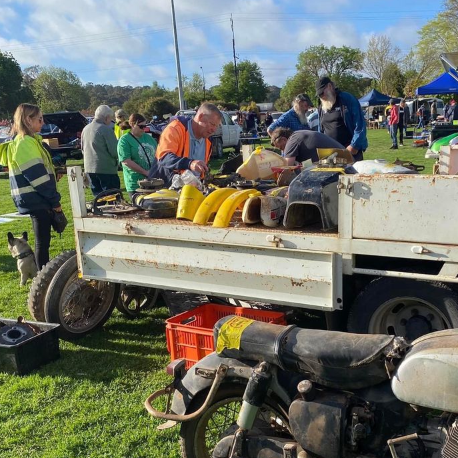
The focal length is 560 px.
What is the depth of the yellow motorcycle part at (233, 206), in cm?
380.7
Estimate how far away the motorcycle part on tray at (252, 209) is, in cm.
376.6
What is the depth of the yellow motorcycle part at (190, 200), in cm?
405.9
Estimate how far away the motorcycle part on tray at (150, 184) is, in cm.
502.3
